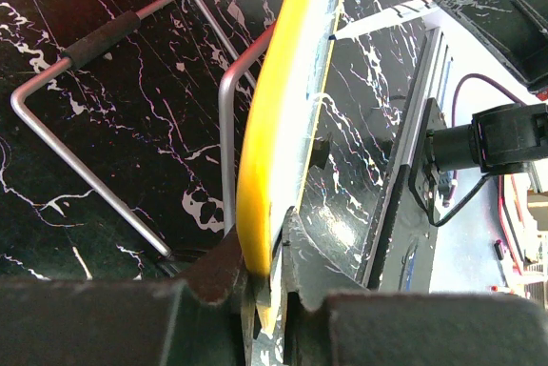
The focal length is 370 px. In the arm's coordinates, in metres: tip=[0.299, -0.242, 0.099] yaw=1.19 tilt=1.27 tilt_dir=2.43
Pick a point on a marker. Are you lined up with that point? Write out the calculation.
Marker: at (420, 7)
Going straight down, the gripper lands at: (150, 234)
Gap right in the picture: about 0.072 m
Gap up in the picture: about 0.121 m
Picture right, in the arm's axes = (cos(yaw), sin(yaw)) = (cos(1.19), sin(1.19)) = (0.372, 0.928)
Picture up, in the arm's axes = (-sin(yaw), cos(yaw)) = (-0.928, 0.372)
Move = gap right * picture right + gap up * picture up = 0.072 * (0.372, 0.928) + 0.121 * (-0.928, 0.372) = (-0.086, 0.112) m
Target = tip + move = (0.299, -0.242) + (-0.086, 0.112) = (0.213, -0.130) m
Length of the move = sqrt((-0.086)^2 + 0.112^2) = 0.141 m
Lined up (within 0.02 m)? 0.141 >= 0.02, so no
